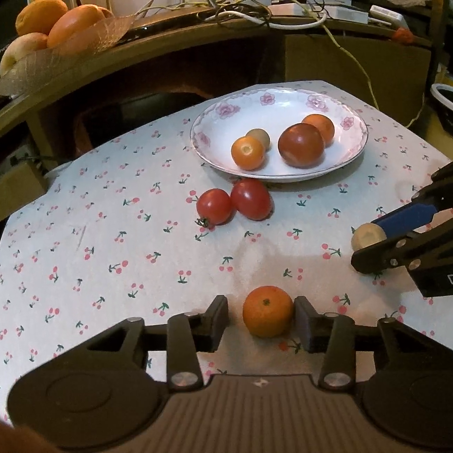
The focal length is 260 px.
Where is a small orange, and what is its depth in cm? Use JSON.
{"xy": [268, 311], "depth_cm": 13.7}
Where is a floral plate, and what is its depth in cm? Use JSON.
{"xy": [286, 104], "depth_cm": 29.9}
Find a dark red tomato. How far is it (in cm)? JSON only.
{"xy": [300, 144], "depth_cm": 21.5}
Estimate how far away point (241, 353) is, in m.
0.151
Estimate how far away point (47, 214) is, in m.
0.237
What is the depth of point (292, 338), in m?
0.155
